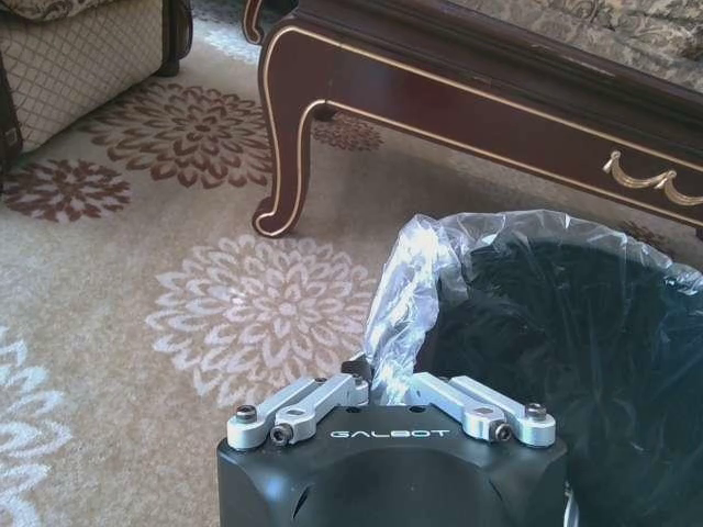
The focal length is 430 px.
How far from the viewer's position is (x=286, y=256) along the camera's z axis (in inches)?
34.31

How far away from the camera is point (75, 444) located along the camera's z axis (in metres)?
0.512

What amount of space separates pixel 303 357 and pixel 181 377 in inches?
7.33

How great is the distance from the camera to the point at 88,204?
820mm

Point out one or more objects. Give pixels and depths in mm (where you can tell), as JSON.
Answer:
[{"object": "trash bin", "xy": [548, 363]}, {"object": "curved table leg", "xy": [288, 165], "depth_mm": 799}]

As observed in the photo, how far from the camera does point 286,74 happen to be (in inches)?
27.34

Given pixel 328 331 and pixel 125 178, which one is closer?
pixel 328 331

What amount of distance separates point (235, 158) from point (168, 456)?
766 millimetres

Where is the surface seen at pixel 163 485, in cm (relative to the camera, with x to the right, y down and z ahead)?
(-22.3, 25.4, 50.6)

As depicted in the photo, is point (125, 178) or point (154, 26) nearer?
point (125, 178)

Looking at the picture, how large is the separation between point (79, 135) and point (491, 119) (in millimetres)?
890

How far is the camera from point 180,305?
0.709 m

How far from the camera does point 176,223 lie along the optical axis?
852mm

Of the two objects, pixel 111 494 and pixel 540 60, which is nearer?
pixel 111 494

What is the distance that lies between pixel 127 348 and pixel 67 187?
0.420 metres

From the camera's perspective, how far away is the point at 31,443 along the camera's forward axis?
0.500m

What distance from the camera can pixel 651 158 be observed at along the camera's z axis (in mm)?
725

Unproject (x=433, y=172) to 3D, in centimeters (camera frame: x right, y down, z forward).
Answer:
(25.5, -30.8, 136.8)
